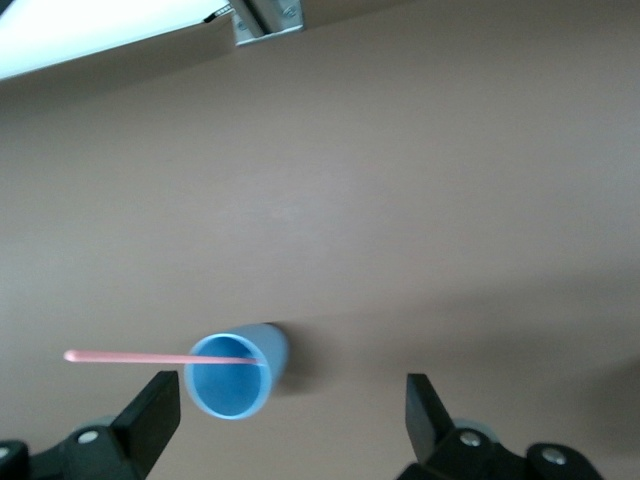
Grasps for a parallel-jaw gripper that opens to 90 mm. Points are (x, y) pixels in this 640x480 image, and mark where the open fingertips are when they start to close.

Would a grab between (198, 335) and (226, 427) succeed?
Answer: Yes

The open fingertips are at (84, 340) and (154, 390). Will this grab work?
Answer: Yes

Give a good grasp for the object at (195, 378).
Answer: [[213, 325], [213, 423]]

